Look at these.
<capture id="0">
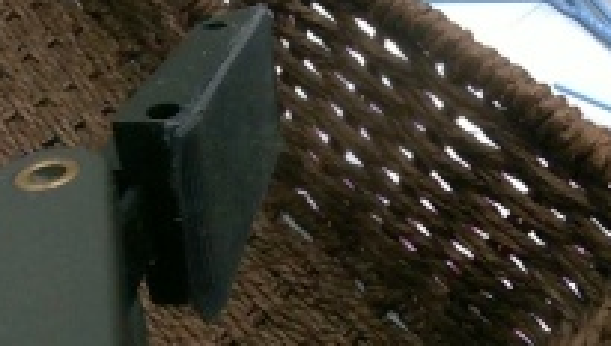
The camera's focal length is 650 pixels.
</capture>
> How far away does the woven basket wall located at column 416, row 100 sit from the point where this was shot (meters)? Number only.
0.161
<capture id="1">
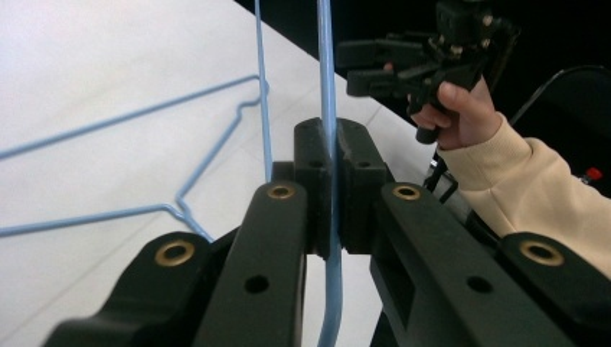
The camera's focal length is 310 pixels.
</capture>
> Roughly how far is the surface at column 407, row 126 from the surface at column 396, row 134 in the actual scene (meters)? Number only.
0.036
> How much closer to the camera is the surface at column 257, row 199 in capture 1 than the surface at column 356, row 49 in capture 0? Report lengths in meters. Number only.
0.093
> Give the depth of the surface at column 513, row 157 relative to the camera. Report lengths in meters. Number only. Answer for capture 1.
0.306
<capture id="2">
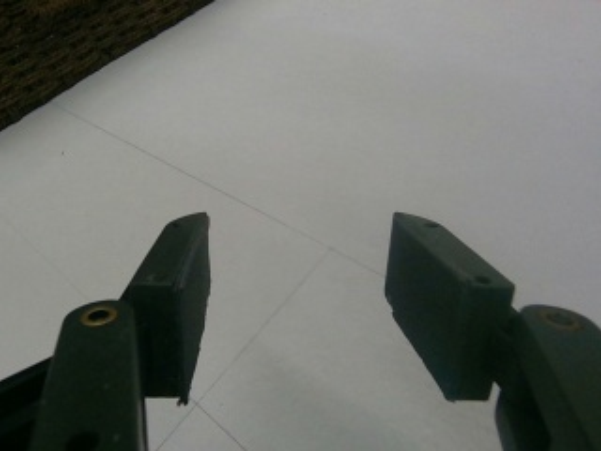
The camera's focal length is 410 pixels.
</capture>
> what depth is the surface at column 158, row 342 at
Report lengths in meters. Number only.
0.073
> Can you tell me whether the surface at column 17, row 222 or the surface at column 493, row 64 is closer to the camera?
surface at column 17, row 222
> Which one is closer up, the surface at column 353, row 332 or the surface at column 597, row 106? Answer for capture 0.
surface at column 353, row 332
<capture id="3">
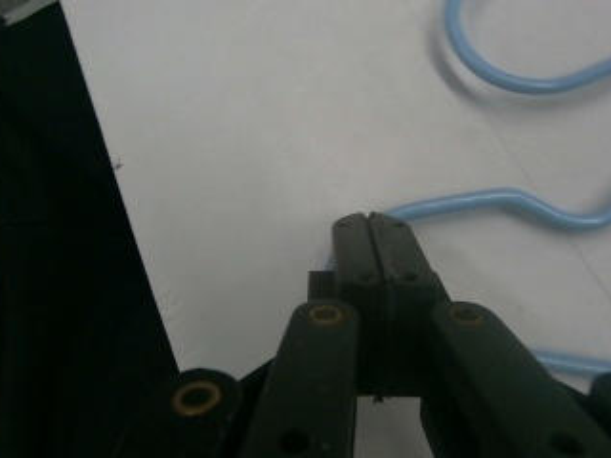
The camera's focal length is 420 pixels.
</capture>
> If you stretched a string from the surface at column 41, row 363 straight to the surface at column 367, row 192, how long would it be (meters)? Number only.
0.181
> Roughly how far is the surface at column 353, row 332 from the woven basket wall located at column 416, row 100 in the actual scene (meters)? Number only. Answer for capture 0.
0.092
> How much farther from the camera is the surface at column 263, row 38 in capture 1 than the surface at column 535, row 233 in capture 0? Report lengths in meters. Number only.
0.333
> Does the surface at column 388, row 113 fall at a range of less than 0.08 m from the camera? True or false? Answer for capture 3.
false
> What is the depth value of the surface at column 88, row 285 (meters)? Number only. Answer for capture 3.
0.223
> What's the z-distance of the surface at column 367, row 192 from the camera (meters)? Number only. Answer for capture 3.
0.117
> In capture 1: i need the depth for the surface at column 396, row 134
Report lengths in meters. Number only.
0.463
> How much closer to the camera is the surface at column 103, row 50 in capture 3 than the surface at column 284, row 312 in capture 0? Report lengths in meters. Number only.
0.070
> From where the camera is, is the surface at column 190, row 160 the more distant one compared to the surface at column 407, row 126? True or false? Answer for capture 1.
false
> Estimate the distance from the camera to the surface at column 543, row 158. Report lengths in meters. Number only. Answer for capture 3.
0.109
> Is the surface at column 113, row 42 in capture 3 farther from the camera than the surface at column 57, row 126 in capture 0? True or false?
false
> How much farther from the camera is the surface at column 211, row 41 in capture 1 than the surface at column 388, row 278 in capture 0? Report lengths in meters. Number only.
0.207
